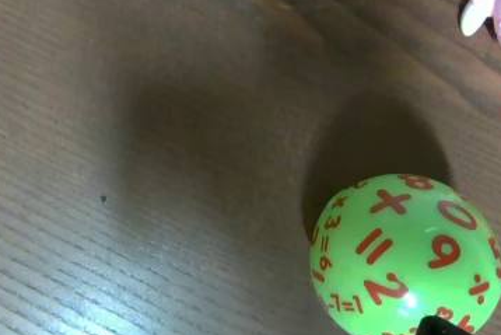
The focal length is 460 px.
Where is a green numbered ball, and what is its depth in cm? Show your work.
Location: (406, 265)
Opposite edges: (316, 288), (493, 232)
Span in pixels = √((493 − 316)² + (288 − 232)²) = 186 px
Physical span ≈ 6.2 cm
Depth = focal length × physical span ÷ span in pixels = 460 × 6.2 ÷ 186 = 15.3 cm
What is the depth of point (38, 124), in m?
0.206
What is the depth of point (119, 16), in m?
0.207
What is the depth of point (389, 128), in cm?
20.8
